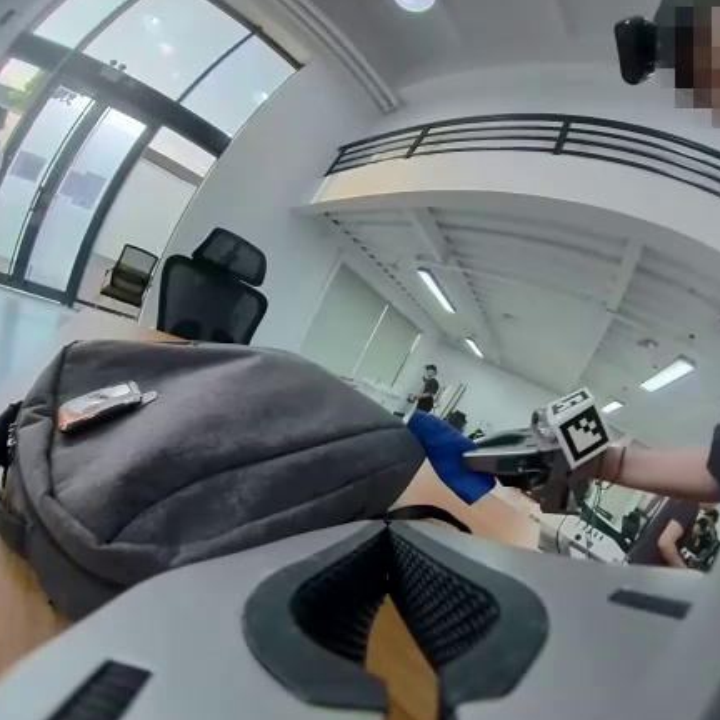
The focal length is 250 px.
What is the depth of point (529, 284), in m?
2.506
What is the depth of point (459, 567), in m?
0.064
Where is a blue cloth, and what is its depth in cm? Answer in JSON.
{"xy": [444, 445], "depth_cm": 34.7}
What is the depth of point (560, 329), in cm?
299.0
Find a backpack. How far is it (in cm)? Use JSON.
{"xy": [252, 447], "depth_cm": 16.3}
